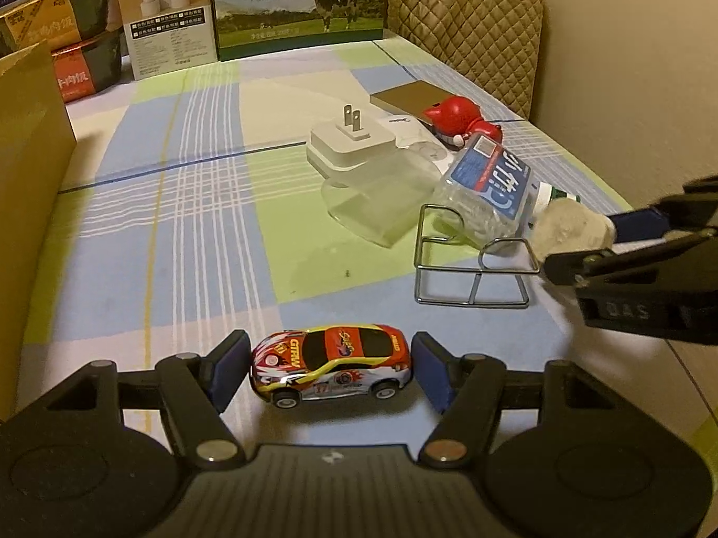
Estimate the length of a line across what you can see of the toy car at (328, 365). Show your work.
Real size ≈ 2.7 cm
Opposite edges: (325, 326), (332, 397)
Apparent size = √((332 − 325)² + (397 − 326)²) = 71 px
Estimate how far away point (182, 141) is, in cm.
34.9
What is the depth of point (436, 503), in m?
0.05
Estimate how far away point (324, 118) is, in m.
0.38
